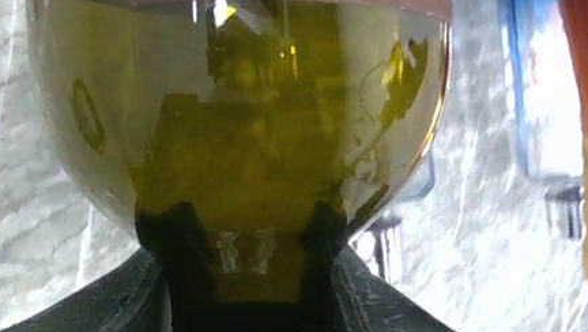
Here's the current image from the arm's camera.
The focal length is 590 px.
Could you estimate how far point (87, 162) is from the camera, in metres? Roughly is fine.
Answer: 0.09 metres
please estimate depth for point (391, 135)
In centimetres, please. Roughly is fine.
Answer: 10 centimetres
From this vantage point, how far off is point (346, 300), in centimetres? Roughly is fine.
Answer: 9 centimetres
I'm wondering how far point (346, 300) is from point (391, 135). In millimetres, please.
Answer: 27 millimetres
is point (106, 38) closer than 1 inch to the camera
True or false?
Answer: false
